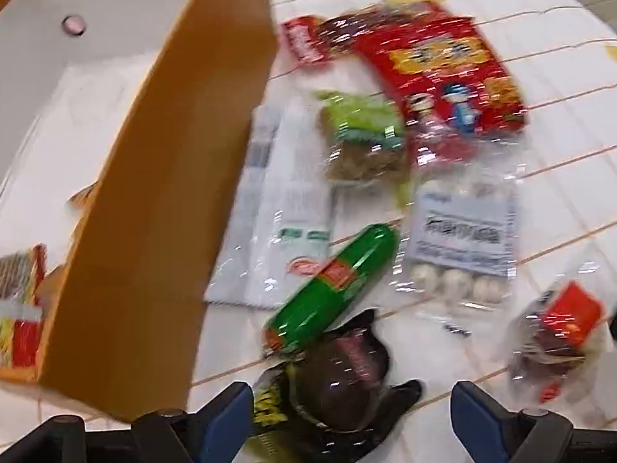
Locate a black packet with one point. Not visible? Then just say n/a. (343, 382)
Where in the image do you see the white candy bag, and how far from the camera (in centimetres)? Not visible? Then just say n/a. (462, 241), 23.4 cm
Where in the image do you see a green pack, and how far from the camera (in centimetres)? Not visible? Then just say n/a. (364, 134), 24.0 cm
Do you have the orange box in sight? yes
